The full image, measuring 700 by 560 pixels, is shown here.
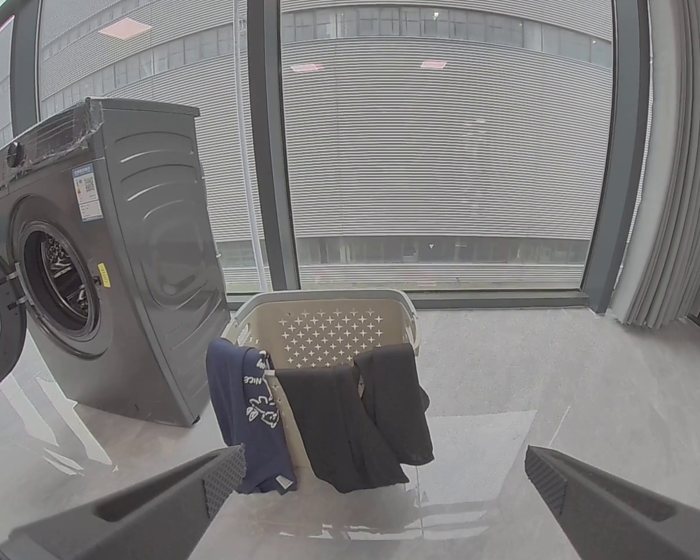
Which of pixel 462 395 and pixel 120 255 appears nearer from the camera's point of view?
pixel 120 255

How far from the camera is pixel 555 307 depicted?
1.258 m

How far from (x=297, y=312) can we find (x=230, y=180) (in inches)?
31.07

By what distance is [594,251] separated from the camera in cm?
118.4

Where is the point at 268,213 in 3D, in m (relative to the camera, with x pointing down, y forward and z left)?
(-0.253, 1.134, 0.310)

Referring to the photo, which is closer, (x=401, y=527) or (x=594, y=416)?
(x=401, y=527)

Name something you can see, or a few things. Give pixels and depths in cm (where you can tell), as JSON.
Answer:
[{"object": "curtain", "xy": [679, 144]}, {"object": "basket", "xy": [322, 330], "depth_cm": 75.8}]

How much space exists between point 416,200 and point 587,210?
820 mm

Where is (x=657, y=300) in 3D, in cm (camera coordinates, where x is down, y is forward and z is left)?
(6.9, 91.5, -131.0)

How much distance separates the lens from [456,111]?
1.069 meters

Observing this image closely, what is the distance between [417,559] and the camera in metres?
0.426

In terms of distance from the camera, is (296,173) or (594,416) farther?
(296,173)

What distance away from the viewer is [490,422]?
0.716m

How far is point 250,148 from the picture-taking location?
1.137m

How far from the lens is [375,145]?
115.6cm

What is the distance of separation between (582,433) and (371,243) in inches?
41.40

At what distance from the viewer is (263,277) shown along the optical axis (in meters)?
1.373

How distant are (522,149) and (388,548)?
1.404 meters
